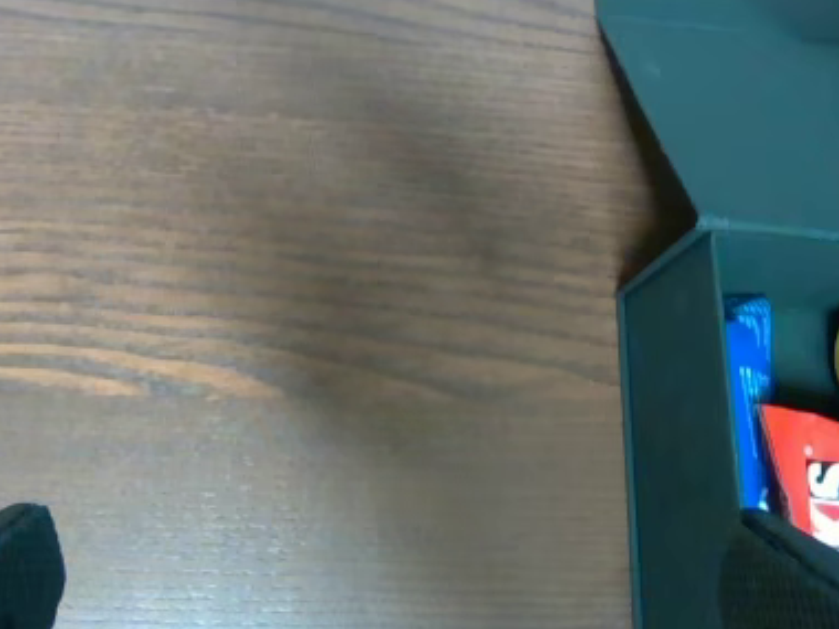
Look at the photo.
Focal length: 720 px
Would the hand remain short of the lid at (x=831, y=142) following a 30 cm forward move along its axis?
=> No.
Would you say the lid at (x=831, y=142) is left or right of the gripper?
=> Right.
